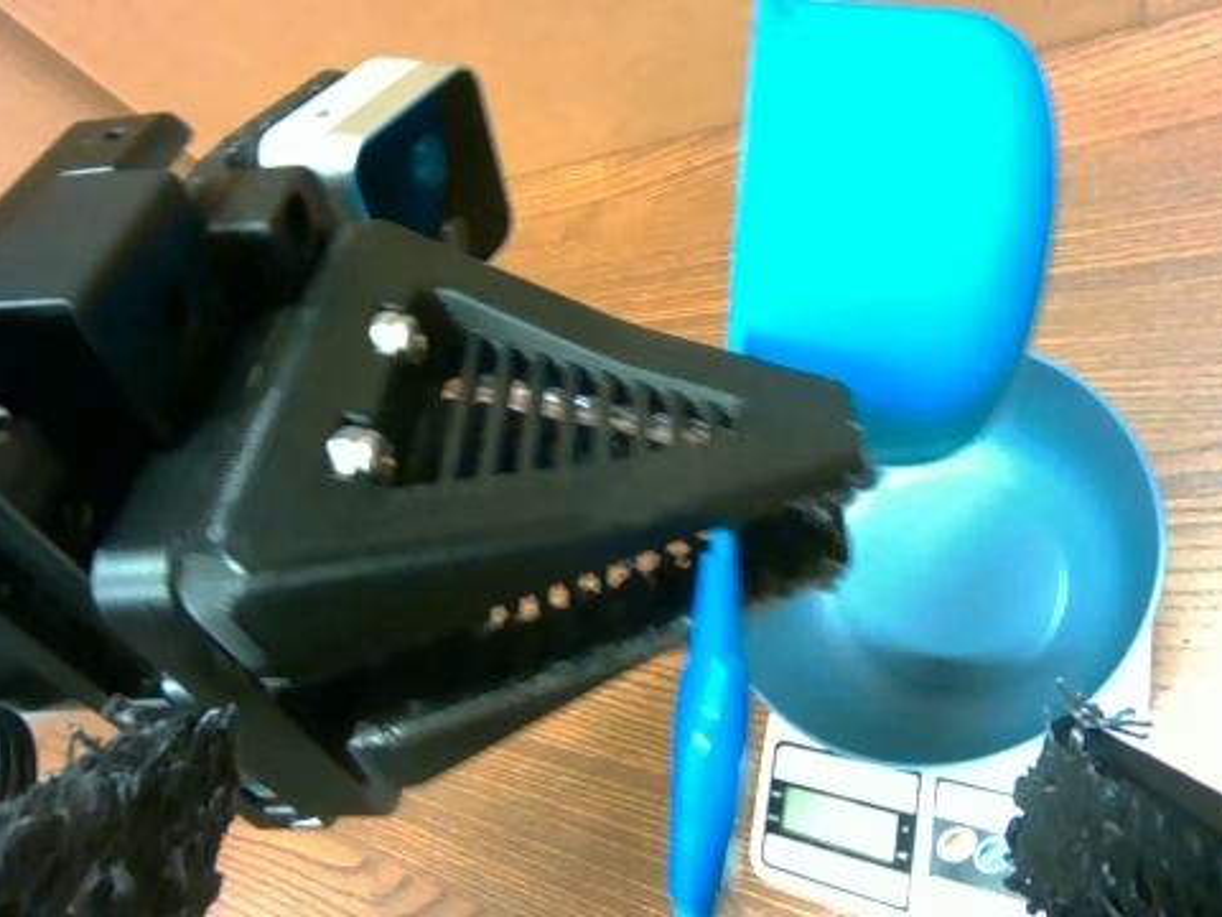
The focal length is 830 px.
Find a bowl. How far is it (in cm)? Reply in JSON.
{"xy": [1029, 561], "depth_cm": 34.4}
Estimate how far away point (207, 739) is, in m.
0.089
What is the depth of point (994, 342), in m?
0.119
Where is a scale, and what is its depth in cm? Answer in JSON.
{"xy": [877, 816], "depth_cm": 35.3}
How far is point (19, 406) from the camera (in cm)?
8.3
